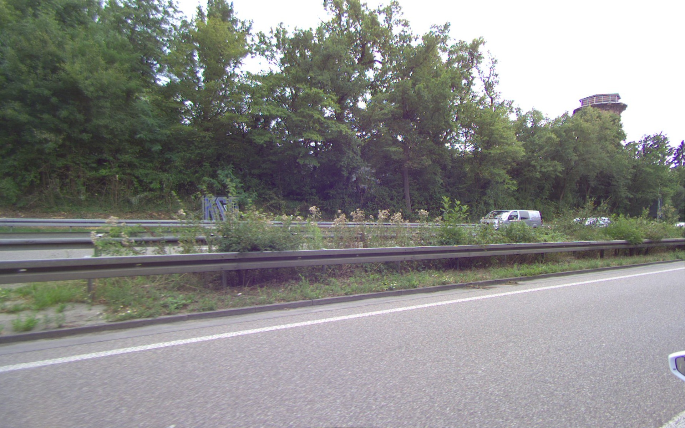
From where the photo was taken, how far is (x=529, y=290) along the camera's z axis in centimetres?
712

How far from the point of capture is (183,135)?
22131 mm

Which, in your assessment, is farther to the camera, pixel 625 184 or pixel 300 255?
pixel 625 184

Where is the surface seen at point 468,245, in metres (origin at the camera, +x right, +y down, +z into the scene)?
(3.25, 0.74, 9.23)

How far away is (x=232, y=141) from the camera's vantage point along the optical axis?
2882cm

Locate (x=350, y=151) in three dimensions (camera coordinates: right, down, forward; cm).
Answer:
(35, -416, 2319)

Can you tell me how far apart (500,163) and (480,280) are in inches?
1314

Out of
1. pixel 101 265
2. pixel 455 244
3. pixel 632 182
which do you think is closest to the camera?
pixel 101 265

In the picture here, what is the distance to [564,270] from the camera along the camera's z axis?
1052 centimetres

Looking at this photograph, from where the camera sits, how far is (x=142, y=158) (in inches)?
812

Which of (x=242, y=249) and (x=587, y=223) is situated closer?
(x=242, y=249)

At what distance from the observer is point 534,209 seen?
1642 inches

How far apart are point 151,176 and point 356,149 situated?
12.8m

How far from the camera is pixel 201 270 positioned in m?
6.77

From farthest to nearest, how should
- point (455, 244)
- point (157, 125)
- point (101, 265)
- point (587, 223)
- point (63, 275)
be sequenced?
1. point (157, 125)
2. point (587, 223)
3. point (455, 244)
4. point (63, 275)
5. point (101, 265)

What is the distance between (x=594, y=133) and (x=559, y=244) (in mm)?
46165

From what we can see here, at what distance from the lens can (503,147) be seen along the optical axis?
33057 millimetres

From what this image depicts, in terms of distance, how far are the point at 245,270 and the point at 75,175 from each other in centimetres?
1755

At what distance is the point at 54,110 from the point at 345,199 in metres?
18.1

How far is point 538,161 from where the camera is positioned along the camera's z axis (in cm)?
3903

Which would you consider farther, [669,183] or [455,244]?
[669,183]

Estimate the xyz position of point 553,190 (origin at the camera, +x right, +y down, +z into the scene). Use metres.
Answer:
(28.61, -3.44, 48.35)

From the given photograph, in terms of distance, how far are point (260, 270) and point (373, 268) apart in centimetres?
247
